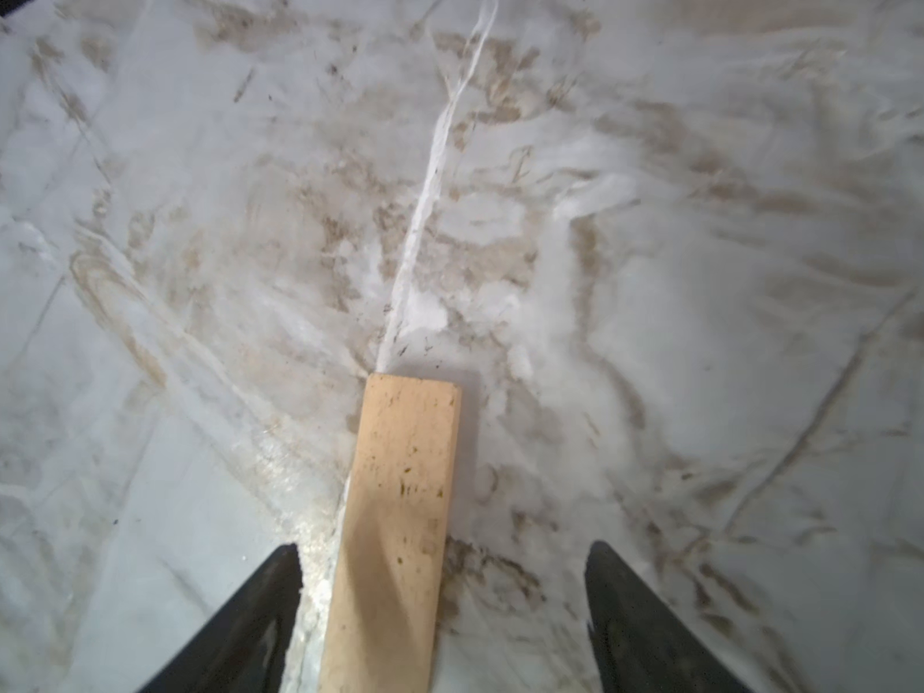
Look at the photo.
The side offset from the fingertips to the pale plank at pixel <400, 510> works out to 13 mm to the left.
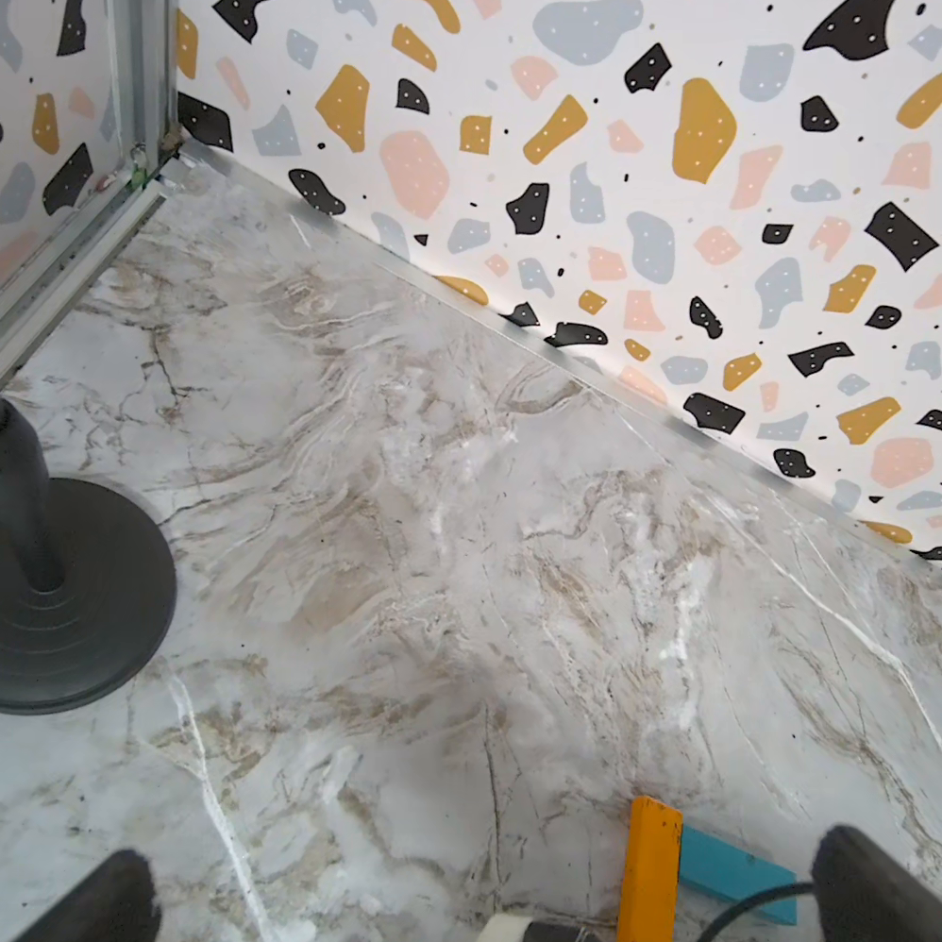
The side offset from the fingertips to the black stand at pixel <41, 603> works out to 201 mm to the left.
